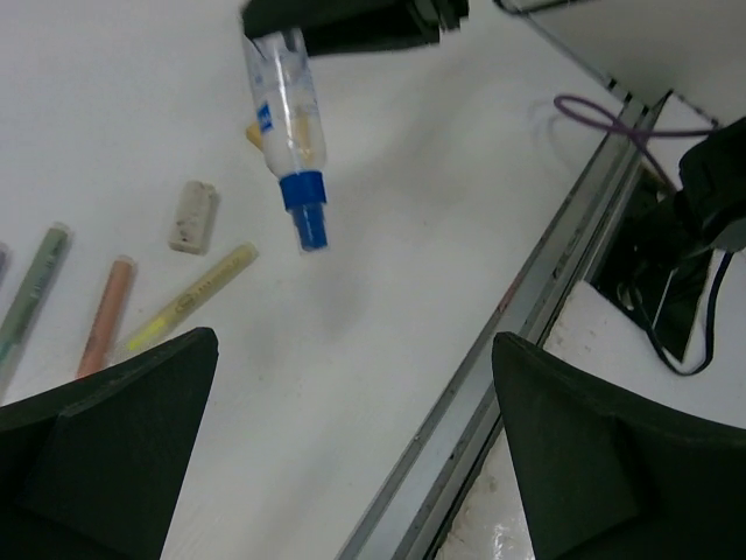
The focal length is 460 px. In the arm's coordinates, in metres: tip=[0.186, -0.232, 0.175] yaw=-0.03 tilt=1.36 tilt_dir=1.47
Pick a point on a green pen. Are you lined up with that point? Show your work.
Green pen: at (35, 291)
Spot straight below the gripper: (275, 423)
Gap right in the picture ≈ -0.151 m
Gap up in the picture ≈ 0.064 m
Picture right, in the arm's axes = (cos(yaw), sin(yaw)) = (cos(-0.03), sin(-0.03)) = (1.000, -0.030)
Picture up, in the arm's axes = (-sin(yaw), cos(yaw)) = (0.030, 1.000)
Move = gap right × picture right + gap up × picture up = -0.151 × (1.000, -0.030) + 0.064 × (0.030, 1.000) = (-0.149, 0.069) m
Target = tip + move = (0.186, -0.232) + (-0.149, 0.069) = (0.037, -0.163) m
Length of the move = √((-0.149)² + 0.069²) = 0.164 m
Lined up (within 0.02 m)? 0.164 ≥ 0.02, so no
